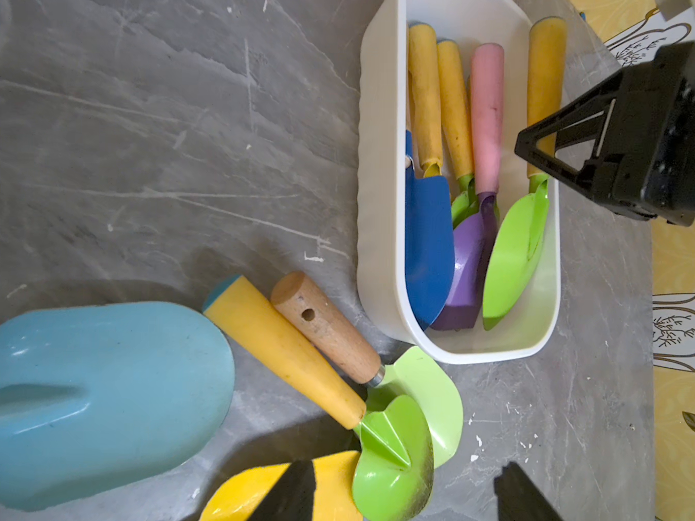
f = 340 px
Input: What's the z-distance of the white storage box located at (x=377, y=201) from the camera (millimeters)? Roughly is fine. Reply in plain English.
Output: The depth is 204mm.
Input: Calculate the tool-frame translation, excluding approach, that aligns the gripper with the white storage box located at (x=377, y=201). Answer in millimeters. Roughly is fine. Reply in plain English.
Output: Aligning the claw with the white storage box located at (x=377, y=201) in gripper coordinates takes 12mm to the left and 38mm up.
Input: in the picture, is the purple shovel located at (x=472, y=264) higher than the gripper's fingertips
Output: Yes.
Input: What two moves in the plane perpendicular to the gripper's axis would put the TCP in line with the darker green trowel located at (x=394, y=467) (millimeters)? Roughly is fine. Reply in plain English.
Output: Move the gripper 2mm to the left and 103mm down.
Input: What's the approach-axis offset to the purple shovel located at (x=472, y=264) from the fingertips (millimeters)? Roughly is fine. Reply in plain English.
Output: Something like 167mm.
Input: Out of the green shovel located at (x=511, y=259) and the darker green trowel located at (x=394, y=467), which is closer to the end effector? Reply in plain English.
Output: Looks like the darker green trowel.
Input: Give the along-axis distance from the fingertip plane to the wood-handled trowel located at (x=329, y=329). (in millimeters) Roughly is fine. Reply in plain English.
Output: Roughly 96mm.
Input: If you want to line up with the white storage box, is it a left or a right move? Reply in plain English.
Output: Left, that's it.
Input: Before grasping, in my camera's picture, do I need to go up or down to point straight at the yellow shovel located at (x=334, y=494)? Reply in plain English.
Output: Looks like down.
